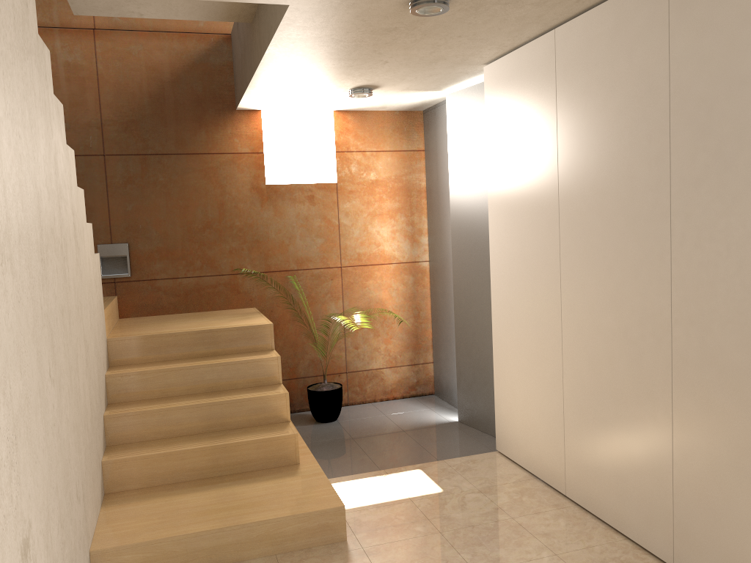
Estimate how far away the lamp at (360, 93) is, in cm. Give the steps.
Endpoints: (349, 92), (372, 92)
Real size ≈ 16.7 cm
Size in pixels = 372 − 349 = 23 px
Focal length ≈ 650 px
Distance from the camera = focal length × real size ÷ size in pixels = 650 × 16.7 ÷ 23 = 472.0 cm
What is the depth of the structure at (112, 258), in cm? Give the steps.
Endpoints: (114, 243), (114, 277)
Real size ≈ 26.4 cm
Size in pixels = 277 − 243 = 34 px
Distance from the camera = focal length × real size ÷ size in pixels = 650 × 26.4 ÷ 34 = 504.7 cm
